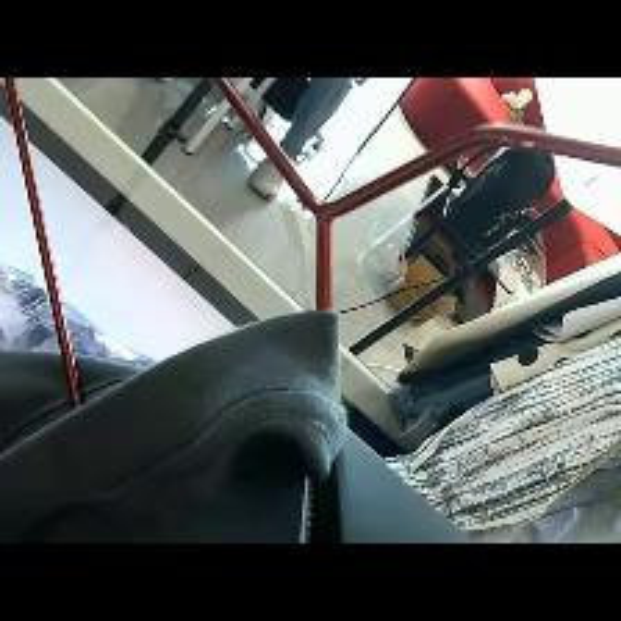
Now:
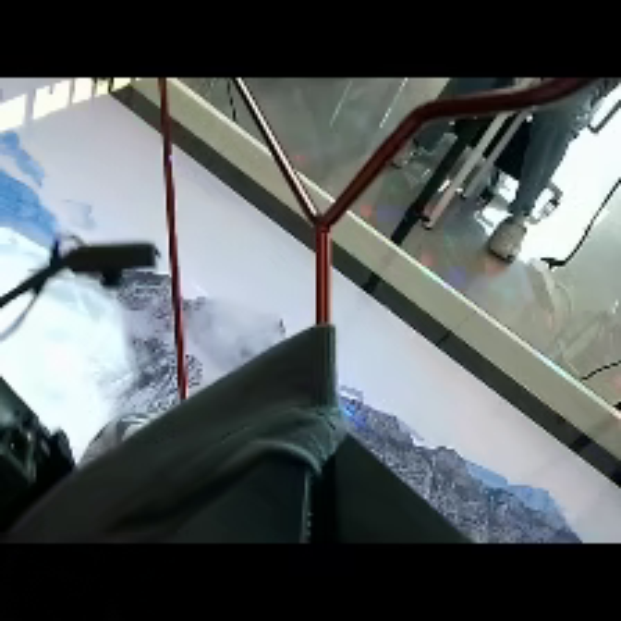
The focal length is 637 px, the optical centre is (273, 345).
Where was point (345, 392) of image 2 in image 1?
[76, 323]
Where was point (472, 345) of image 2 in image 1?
[222, 281]
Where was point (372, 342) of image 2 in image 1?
[113, 269]
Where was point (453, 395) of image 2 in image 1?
[196, 331]
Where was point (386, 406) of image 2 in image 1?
[123, 340]
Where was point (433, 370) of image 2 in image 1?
[177, 304]
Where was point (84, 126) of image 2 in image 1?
out of view
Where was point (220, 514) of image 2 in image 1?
on the gripper
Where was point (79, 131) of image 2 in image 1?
out of view
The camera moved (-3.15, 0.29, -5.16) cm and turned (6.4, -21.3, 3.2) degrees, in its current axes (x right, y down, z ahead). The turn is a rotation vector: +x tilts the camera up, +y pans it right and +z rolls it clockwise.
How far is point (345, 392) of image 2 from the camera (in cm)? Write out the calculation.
Same point in image 1: (76, 323)
Lens distortion: small
Corrected for the turn = (76, 323) rotated by (-6.4, 21.3, -3.2) degrees = (320, 399)
Parallax in x = 320 - 345 = -25 px
Pixels from centre = 320 - 273 = 47 px
Depth = (focal length * move right - pixels from centre * move ahead) / parallax = (637 * (-3.15) - 47 * (-5.16)) / (-25) = (-2006.55 - (-242.52)) / (-25) = -1764.03 / (-25) = 70.6 cm
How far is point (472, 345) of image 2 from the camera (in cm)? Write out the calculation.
Same point in image 1: (222, 281)
Lens distortion: small
Corrected for the turn = (222, 281) rotated by (-6.4, 21.3, -3.2) degrees = (463, 348)
Parallax in x = 463 - 472 = -9 px, too small to triangulate
Estimated depth: about 88.5 cm
